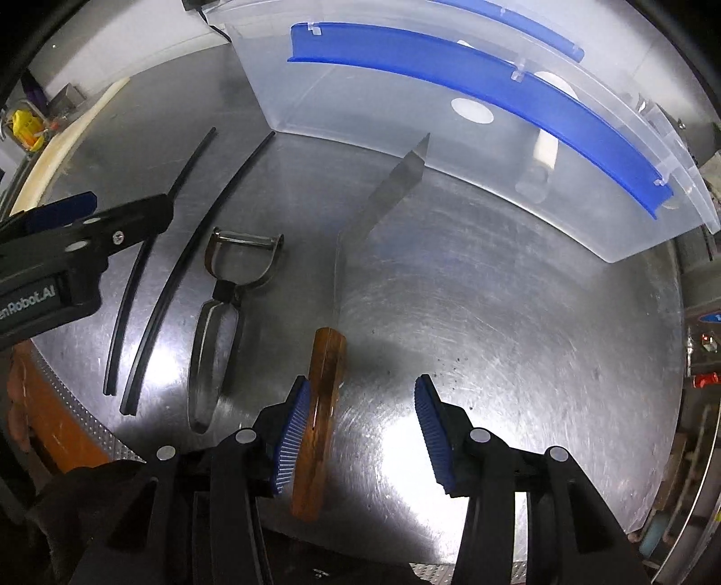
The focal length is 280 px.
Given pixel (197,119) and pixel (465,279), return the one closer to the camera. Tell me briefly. The nearer one is pixel (465,279).
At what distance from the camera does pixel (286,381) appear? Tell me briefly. Maybe 139 mm.
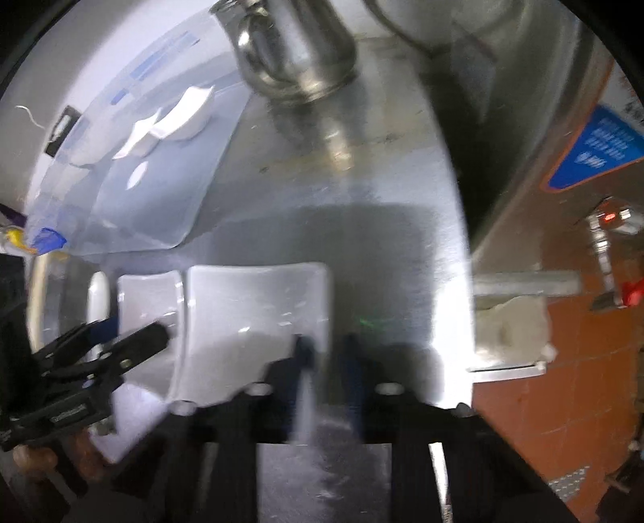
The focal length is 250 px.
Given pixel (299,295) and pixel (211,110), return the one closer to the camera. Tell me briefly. The nearer one is pixel (299,295).
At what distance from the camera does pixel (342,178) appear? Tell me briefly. Maybe 180 mm.
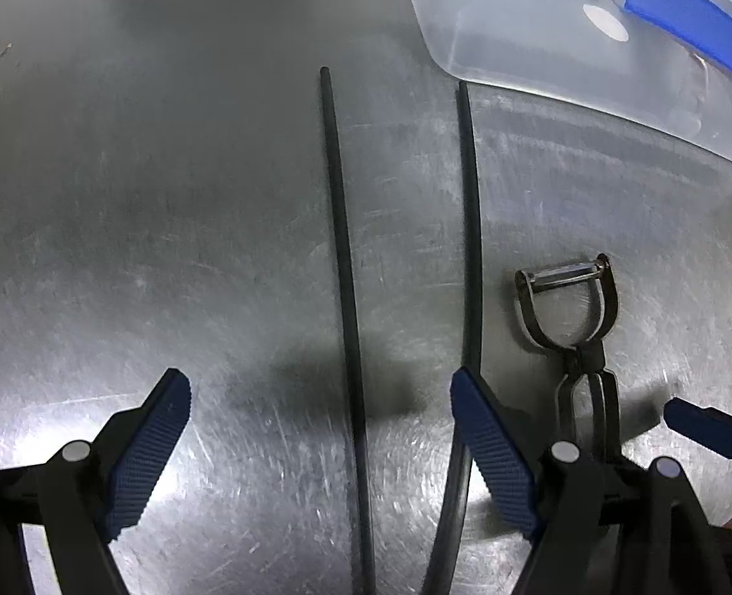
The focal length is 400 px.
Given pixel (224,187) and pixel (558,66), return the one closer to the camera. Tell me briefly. The nearer one is pixel (224,187).
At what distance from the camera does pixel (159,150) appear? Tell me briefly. Maybe 194 mm.
